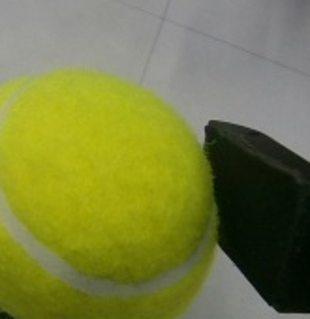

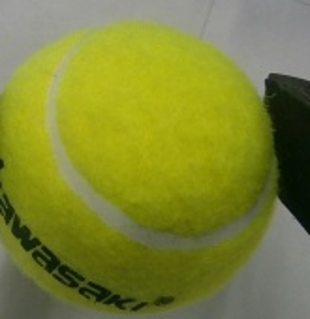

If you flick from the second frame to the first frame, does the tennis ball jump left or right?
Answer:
Left.
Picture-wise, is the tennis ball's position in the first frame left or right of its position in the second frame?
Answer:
Left.
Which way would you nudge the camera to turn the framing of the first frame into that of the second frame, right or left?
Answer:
Left.
